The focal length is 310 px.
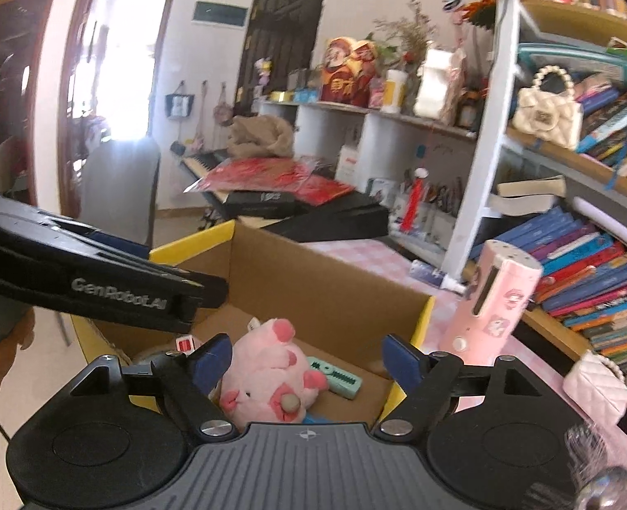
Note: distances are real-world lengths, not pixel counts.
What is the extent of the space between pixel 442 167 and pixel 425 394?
3.011 ft

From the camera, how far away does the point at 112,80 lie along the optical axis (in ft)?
5.771

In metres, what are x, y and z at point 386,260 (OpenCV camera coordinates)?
(0.148, 0.012, 0.614)

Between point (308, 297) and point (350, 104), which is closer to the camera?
point (308, 297)

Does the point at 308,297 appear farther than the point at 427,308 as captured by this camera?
Yes

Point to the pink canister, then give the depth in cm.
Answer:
(496,305), 29.7 cm

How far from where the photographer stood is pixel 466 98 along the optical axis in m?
0.553

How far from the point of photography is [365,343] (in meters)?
0.302

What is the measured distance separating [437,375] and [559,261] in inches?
21.33

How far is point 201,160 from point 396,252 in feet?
2.893

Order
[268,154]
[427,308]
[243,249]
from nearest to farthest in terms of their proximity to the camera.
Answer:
[427,308]
[243,249]
[268,154]

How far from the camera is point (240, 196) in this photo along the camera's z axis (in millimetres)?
680

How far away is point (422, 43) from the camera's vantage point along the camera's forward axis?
2.106 ft

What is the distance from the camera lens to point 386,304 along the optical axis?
277 mm

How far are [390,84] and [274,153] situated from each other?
514mm

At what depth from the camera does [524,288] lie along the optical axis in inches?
11.08

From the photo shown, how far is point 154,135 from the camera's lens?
2095 millimetres

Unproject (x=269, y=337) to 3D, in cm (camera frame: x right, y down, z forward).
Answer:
(-3.5, 6.5, 23.7)
